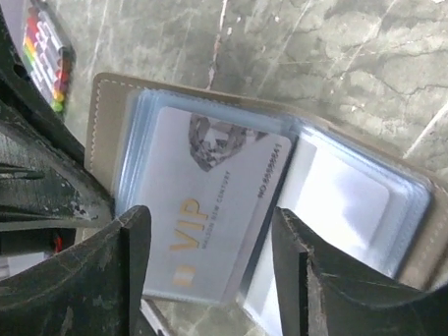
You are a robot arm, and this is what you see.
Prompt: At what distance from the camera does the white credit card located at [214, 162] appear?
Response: 16.9 centimeters

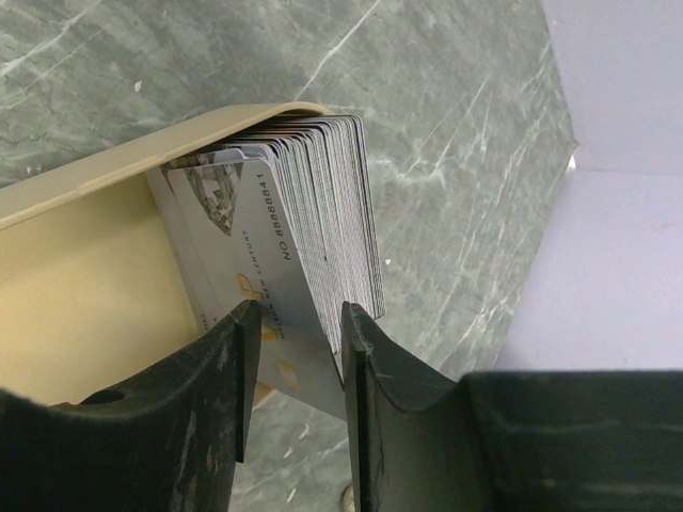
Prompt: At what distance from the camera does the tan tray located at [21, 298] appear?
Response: 14.4 centimeters

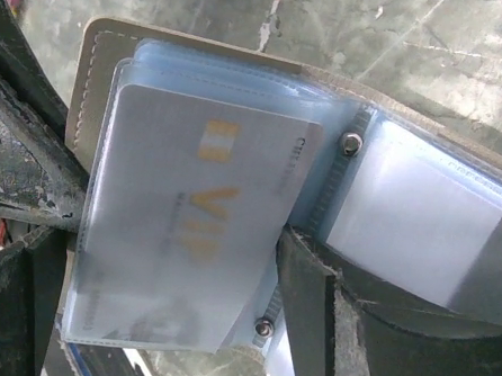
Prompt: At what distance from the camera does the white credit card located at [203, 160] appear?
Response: 12.2 centimeters

